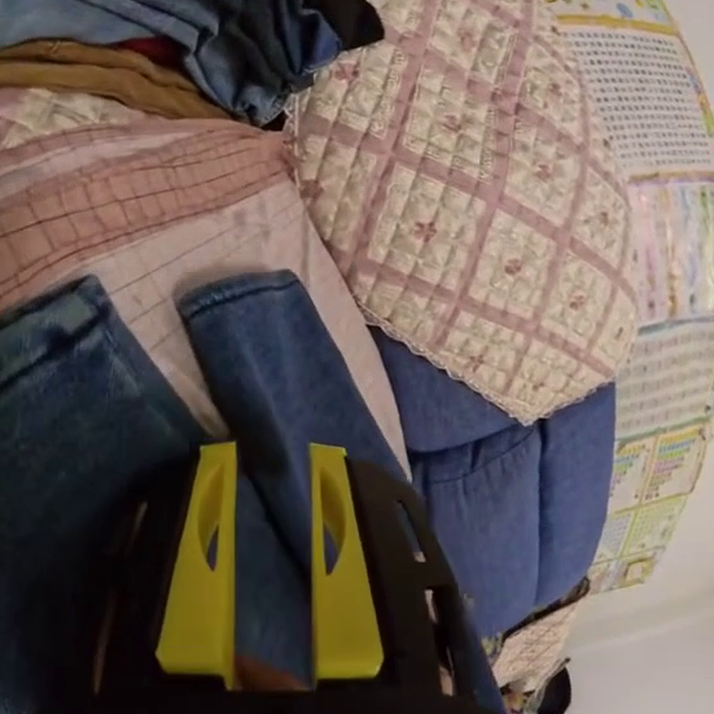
How far is pixel (373, 384) from pixel (416, 182), in millimeters?

307

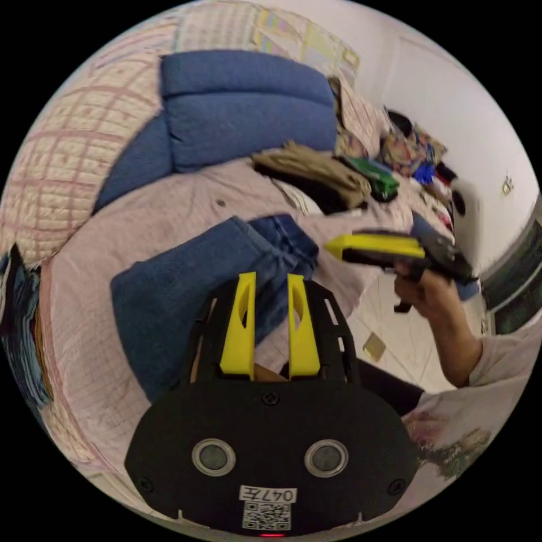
How far is pixel (379, 298) from pixel (366, 150), in millimeters?

1292

